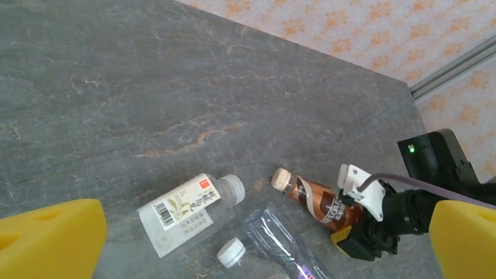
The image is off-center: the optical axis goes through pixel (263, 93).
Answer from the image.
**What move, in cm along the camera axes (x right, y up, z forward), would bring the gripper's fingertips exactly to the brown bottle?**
(7.8, -12.2, 40.0)

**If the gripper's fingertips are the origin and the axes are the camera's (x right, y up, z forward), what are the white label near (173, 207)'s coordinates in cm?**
(-10.2, -9.3, 27.4)

